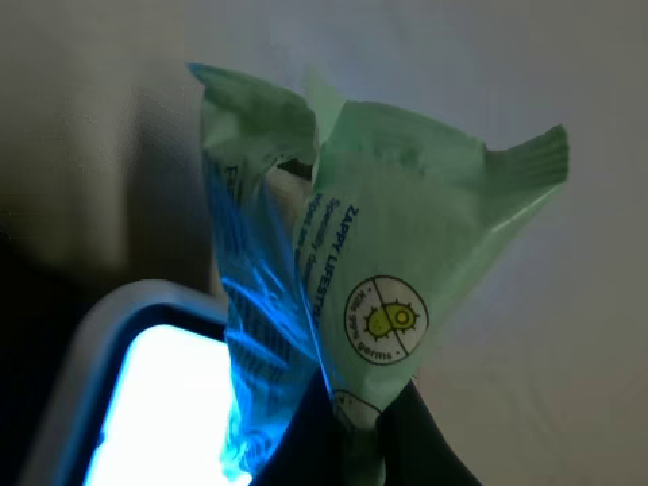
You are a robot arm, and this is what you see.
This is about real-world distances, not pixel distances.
The distance from point (380, 143) to point (62, 465) is 10 centimeters.
The distance from point (327, 273) to point (560, 397) is 30 centimeters.
The distance from point (371, 150) to point (462, 274) is 3 centimeters.
Point (62, 465) appears at a camera distance of 10 centimeters.
In this image, the depth of point (380, 143) is roughly 9 centimeters.
Point (560, 397) and point (424, 207) differ in depth, and the closer of them is point (424, 207).
